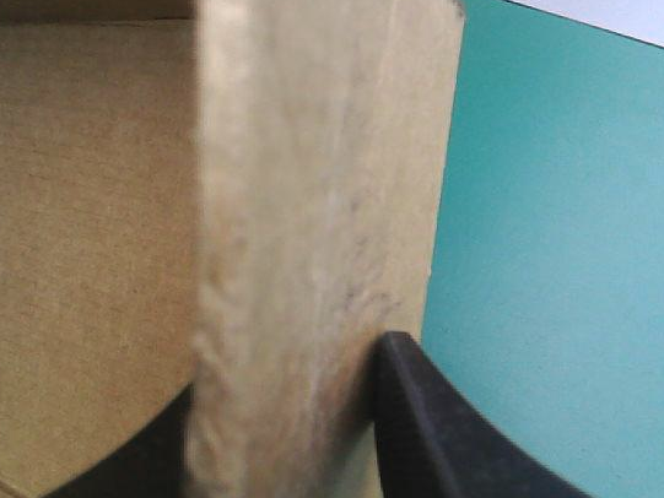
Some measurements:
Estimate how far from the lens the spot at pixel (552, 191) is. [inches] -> 16.1
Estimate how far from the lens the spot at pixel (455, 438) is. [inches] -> 3.3
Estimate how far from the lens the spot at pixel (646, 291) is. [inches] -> 14.7
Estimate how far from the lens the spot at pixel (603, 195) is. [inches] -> 15.8
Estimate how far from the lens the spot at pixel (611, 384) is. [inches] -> 14.0
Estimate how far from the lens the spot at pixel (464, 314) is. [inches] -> 15.3
